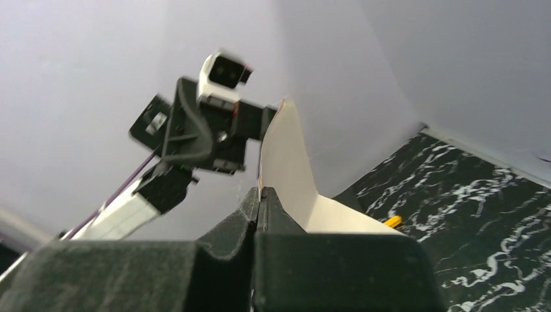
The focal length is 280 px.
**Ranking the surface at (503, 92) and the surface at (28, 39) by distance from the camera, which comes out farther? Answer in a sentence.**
The surface at (28, 39) lies farther out.

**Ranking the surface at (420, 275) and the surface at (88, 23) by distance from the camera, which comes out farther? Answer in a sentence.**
The surface at (88, 23) lies farther out.

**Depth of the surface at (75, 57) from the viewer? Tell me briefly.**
About 61.2cm.

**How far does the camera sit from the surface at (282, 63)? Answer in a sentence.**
It's roughly 70.5cm from the lens.

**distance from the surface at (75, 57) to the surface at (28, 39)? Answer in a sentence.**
The distance is about 8.5cm.

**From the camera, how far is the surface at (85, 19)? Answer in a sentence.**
It's about 59.0cm away.

